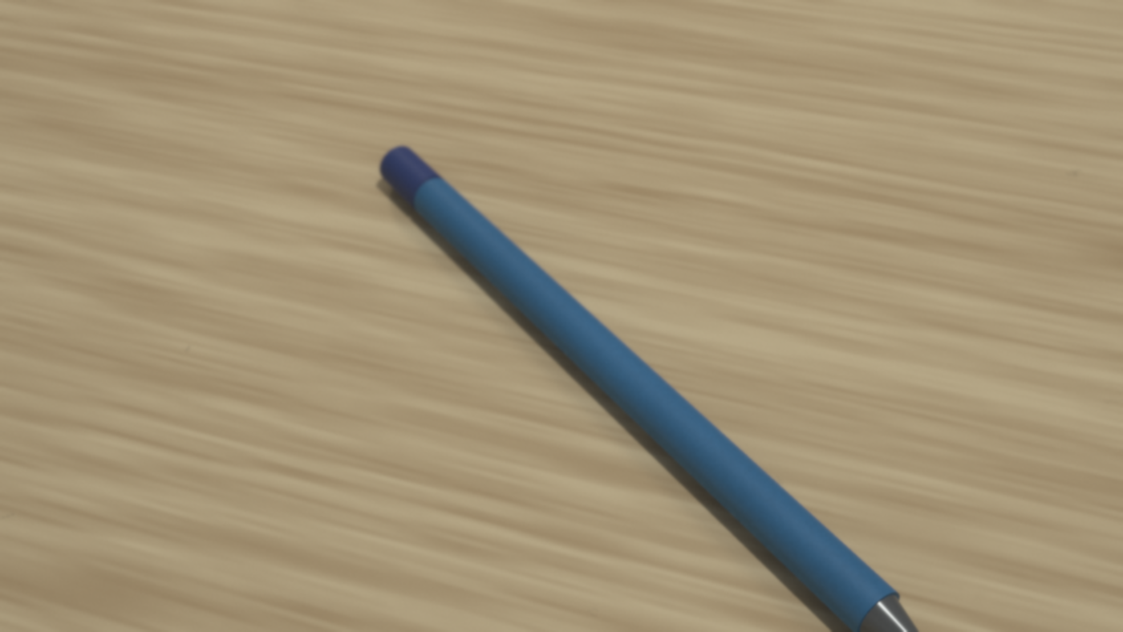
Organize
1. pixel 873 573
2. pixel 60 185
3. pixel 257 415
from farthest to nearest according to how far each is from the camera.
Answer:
pixel 60 185 > pixel 257 415 > pixel 873 573

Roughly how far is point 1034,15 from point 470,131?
13.0 centimetres

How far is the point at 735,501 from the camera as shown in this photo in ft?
0.600

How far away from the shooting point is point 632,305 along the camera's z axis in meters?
0.222

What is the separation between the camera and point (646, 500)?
19.1cm

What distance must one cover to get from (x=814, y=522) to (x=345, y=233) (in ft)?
0.346

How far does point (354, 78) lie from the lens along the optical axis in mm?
277

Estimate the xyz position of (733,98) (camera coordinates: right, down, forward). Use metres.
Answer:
(0.036, -0.045, 0.267)

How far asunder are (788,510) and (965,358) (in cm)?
5.1

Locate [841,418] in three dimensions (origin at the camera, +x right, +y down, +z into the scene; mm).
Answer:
(44, 16, 201)

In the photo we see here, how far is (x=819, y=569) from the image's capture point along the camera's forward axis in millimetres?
173

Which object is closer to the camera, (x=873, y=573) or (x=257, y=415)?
(x=873, y=573)

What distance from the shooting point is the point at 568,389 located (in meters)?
0.208

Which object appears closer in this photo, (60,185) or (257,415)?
(257,415)

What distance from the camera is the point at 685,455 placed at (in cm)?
19.0

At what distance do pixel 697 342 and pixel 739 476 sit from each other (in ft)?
0.119

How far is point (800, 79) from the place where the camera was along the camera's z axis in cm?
27.2

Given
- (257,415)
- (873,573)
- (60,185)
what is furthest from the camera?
(60,185)

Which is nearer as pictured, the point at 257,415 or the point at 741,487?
the point at 741,487

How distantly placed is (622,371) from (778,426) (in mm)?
26

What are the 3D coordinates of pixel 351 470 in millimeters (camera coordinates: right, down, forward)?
(-32, 23, 196)

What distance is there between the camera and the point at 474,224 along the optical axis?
0.227 m
